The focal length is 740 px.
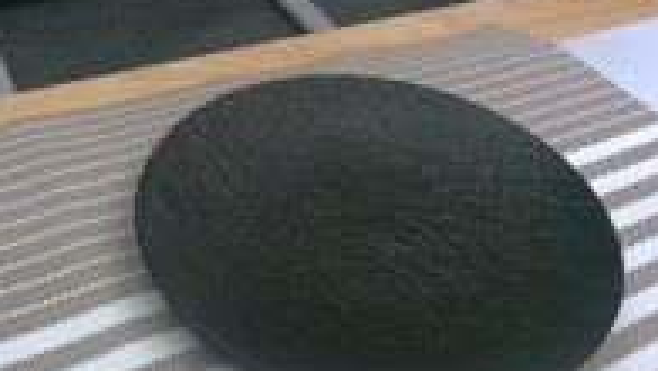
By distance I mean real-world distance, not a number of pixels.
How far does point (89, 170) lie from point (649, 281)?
268 millimetres

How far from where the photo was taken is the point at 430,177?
36.5 cm

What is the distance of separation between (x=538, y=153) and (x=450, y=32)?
0.20 metres

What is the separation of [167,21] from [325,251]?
5.098 feet

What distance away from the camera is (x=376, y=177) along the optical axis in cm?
36.0

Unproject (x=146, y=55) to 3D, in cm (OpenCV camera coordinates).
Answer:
(-41.2, -29.1, 163.7)

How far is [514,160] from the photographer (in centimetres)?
37.1

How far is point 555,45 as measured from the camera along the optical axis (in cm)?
51.4

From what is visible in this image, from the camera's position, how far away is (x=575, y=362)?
270 millimetres

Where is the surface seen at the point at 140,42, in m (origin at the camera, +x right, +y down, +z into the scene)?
(-0.437, -0.329, 1.675)

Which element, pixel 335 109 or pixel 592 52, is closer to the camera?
pixel 335 109

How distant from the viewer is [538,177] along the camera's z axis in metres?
0.36

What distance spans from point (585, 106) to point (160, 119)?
0.25 metres

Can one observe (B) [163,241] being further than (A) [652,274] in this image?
No

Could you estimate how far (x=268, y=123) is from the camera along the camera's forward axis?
0.37 metres

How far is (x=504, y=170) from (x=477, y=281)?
75 mm

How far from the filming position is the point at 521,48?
20.04 inches

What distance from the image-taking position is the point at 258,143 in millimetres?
359

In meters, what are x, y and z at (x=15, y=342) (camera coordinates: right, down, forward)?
(-0.120, 0.060, 0.269)

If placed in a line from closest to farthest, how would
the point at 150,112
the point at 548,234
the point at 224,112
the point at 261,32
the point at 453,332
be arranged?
the point at 453,332, the point at 548,234, the point at 224,112, the point at 150,112, the point at 261,32

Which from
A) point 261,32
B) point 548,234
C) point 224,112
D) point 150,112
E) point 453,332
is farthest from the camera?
point 261,32

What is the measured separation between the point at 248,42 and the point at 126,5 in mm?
337

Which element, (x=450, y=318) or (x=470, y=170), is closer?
(x=450, y=318)
